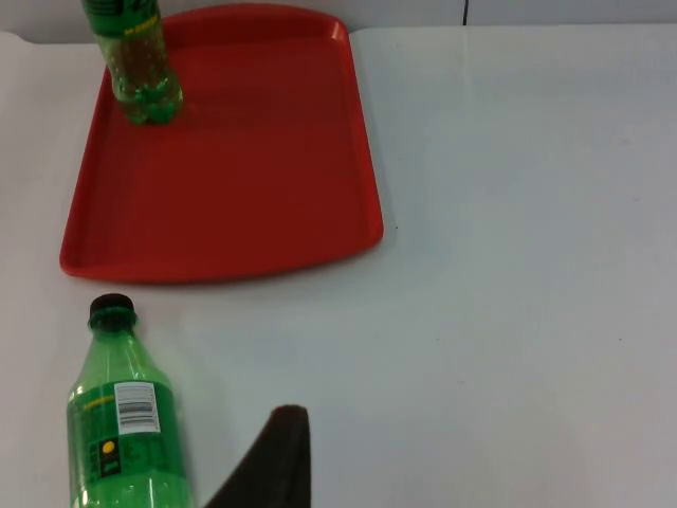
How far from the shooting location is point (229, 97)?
65.9 centimetres

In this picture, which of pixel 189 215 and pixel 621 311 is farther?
pixel 189 215

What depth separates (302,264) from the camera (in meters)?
0.49

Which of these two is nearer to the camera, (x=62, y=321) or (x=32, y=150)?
(x=62, y=321)

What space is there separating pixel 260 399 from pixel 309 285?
103mm

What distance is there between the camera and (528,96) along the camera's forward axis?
2.092 feet

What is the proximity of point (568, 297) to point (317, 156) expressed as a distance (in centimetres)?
25.4

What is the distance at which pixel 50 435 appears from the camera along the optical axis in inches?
16.83

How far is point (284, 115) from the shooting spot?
2.083ft

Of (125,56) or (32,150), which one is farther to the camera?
(32,150)

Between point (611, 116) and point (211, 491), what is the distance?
0.49m

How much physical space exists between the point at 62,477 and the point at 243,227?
0.762 ft

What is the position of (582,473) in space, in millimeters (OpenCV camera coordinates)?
(148, 122, 393)

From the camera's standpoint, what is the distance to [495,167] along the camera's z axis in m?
0.57

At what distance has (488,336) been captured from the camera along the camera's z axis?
460 mm

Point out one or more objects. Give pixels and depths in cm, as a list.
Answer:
- table (508, 266): 50.0 cm

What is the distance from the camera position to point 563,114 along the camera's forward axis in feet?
2.02

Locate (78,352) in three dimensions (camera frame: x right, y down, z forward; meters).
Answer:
(-0.186, 0.058, 0.468)
